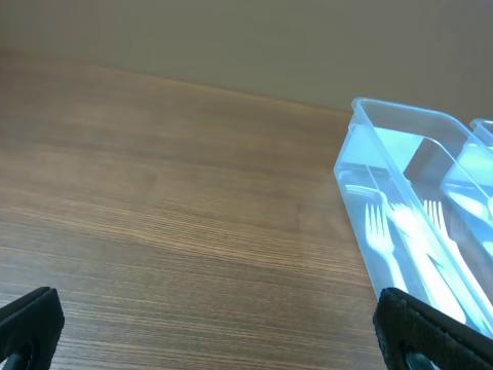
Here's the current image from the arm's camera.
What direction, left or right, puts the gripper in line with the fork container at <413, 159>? Right.
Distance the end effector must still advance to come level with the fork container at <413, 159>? 34.5 centimeters.
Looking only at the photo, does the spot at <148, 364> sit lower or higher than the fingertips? Lower.
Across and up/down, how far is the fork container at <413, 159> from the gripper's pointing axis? Right by 25.8 centimeters, down by 9.2 centimeters.
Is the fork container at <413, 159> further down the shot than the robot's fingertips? No.
